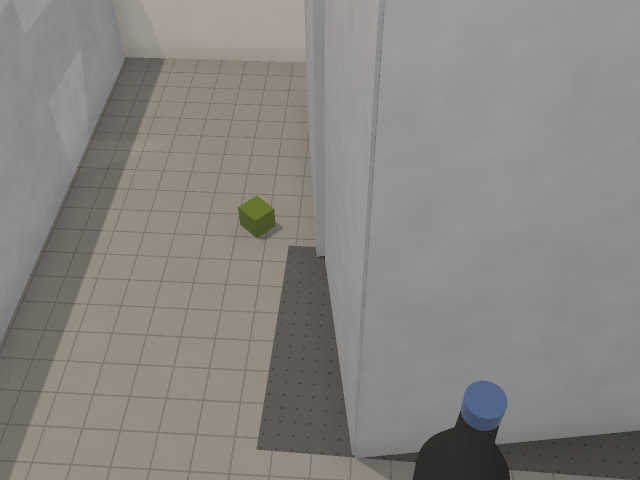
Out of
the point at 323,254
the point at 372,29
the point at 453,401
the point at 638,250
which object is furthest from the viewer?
the point at 323,254

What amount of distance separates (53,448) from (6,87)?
43.8 centimetres

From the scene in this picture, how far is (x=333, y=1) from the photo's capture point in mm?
617

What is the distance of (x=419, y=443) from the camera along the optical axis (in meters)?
0.777

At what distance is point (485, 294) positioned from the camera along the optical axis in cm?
58.9

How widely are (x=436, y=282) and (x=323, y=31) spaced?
12.03 inches

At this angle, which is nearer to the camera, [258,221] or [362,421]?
[362,421]

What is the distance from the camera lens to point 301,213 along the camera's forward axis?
1.045 metres

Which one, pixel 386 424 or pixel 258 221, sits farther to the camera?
pixel 258 221

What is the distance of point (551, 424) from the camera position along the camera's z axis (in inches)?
30.51

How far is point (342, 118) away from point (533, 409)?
0.370 m

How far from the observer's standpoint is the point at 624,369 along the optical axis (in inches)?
27.69

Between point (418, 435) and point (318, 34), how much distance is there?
43.3 cm

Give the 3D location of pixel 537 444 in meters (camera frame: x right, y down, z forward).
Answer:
(0.242, 0.228, 0.797)

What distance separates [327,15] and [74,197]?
56.2 centimetres

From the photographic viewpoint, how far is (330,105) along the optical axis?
2.367 feet

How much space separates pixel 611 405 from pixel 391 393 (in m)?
0.249

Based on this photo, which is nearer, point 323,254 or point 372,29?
point 372,29

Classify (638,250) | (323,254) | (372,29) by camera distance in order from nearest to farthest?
(372,29) → (638,250) → (323,254)

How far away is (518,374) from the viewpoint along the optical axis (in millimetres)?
690

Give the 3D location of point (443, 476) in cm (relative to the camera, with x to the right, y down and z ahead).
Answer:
(9.5, 18.2, 55.2)

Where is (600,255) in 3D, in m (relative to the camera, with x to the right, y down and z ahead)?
(0.222, 0.012, 0.567)

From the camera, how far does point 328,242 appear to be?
35.20 inches
